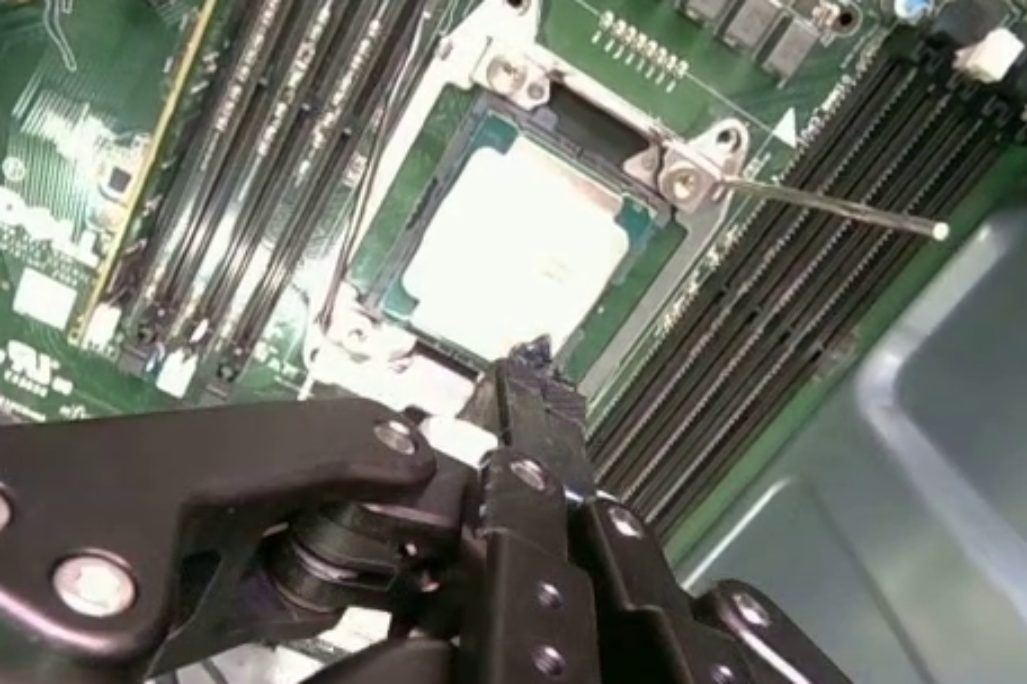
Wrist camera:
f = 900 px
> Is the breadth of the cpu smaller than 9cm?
Yes.
